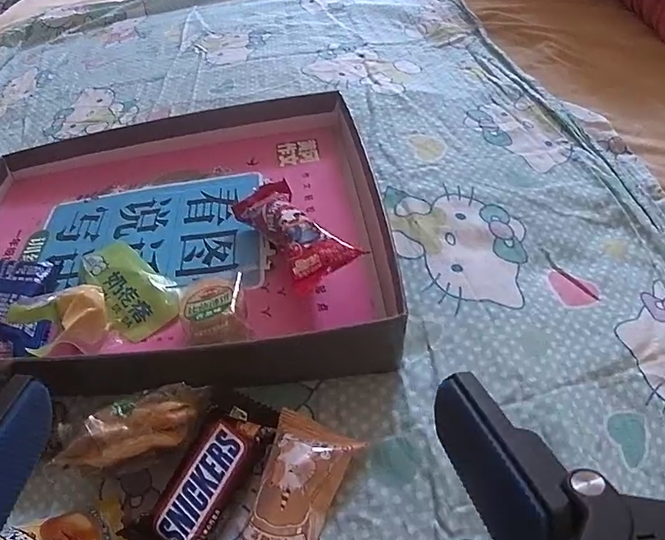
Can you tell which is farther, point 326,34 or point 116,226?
point 326,34

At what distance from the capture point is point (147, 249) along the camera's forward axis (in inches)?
12.05

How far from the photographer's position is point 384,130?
39.1cm

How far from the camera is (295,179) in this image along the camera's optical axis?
1.133 feet

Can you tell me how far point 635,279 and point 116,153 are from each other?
1.295ft

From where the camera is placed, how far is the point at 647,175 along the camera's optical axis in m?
0.328

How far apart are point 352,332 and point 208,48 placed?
0.446 m

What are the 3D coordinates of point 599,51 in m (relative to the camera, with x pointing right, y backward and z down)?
(0.319, -0.483, -0.239)

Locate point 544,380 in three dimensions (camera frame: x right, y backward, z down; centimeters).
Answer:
(10.4, -22.6, 5.4)

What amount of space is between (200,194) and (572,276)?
25.3 centimetres

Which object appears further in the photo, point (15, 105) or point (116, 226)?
point (15, 105)

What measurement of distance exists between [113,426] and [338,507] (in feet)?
0.320

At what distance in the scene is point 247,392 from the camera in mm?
238

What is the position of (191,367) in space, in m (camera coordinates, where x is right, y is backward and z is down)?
(-0.064, -0.222, 0.045)

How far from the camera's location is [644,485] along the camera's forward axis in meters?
0.185

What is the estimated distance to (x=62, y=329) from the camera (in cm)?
23.0

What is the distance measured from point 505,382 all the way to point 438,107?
0.262 metres

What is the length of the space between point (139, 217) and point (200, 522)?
22.0cm

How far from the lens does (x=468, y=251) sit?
297 millimetres

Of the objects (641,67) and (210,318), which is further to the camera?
(641,67)

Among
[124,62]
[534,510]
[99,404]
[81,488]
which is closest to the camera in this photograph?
[534,510]

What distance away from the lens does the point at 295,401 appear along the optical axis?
234 millimetres

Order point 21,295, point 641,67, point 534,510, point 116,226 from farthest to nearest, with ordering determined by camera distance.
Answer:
point 641,67
point 116,226
point 21,295
point 534,510
